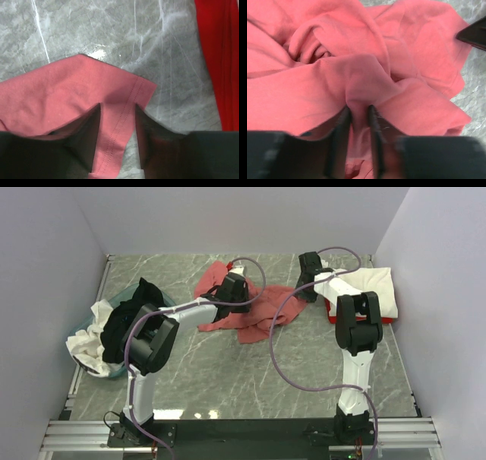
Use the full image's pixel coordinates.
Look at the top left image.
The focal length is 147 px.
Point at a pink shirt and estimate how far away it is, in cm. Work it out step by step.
Location: (56, 97)
Edges: (7, 80), (131, 134)
Apparent size = sqrt((131 - 7)^2 + (134 - 80)^2) = 135 px
Physical size ≈ 14.3 cm
Distance from the camera = focal length * physical size / apparent size = 147 * 14.3 / 135 = 15.6 cm
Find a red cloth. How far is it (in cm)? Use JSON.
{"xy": [216, 56], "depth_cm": 12.5}
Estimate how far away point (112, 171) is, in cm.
18.8
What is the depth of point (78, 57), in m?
0.147
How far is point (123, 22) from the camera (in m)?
0.134
